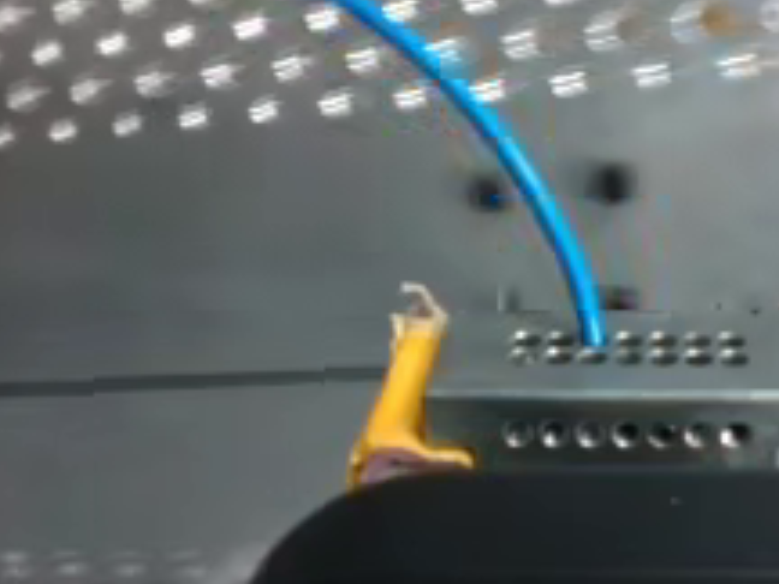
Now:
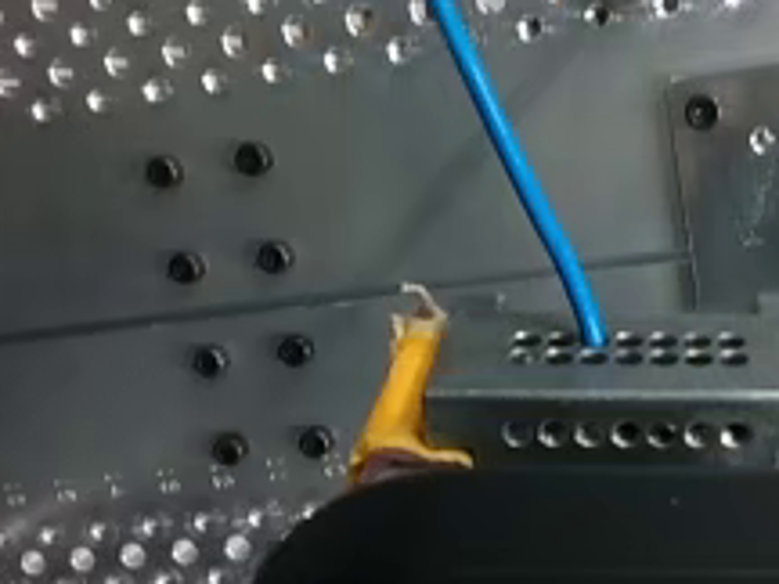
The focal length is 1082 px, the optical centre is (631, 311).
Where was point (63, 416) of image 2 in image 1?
[322, 480]
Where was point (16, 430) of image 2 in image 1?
[261, 491]
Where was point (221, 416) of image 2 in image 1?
hidden
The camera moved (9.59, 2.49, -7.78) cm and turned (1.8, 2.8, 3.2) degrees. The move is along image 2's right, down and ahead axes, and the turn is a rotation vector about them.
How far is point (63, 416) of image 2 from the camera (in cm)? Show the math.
In image 1: (322, 480)
Lens distortion: small
Corrected for the turn = (322, 480) rotated by (-1.8, -2.8, -3.2) degrees = (273, 537)
Parallax in x = 273 − 63 = 210 px
Pixels from centre = 273 − 631 = -358 px
Depth = (focal length × move right − pixels from centre × move ahead) ÷ parallax = (1082 × 9.59 − (-358) × (-7.78)) ÷ 210 = (10376.38 − 2785.24) ÷ 210 = 7591.14 ÷ 210 = 36.1 cm
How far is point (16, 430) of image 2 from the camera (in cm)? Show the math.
In image 1: (261, 491)
Lens distortion: small
Corrected for the turn = (261, 491) rotated by (-1.8, -2.8, -3.2) degrees = (210, 552)
Parallax in x = 210 − 16 = 194 px
Pixels from centre = 210 − 631 = -421 px
Depth = (focal length × move right − pixels from centre × move ahead) ÷ parallax = (1082 × 9.59 − (-421) × (-7.78)) ÷ 194 = (10376.38 − 3275.38) ÷ 194 = 7101 ÷ 194 = 36.6 cm
